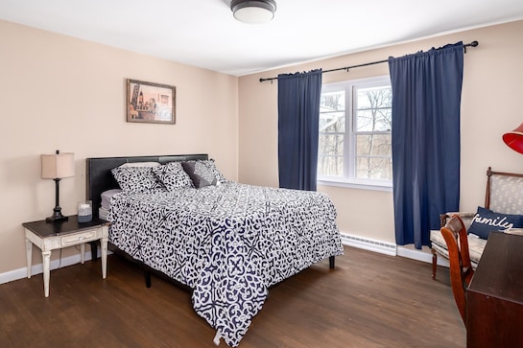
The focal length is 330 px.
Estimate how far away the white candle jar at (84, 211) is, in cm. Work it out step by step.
Edge pixels: (86, 201), (85, 222)
Real size ~ 20.8 cm
Size in pixels = sqrt((86 - 85)**2 + (222 - 201)**2) = 21 px
Depth = focal length * real size / size in pixels = 330 * 20.8 / 21 = 326.9 cm
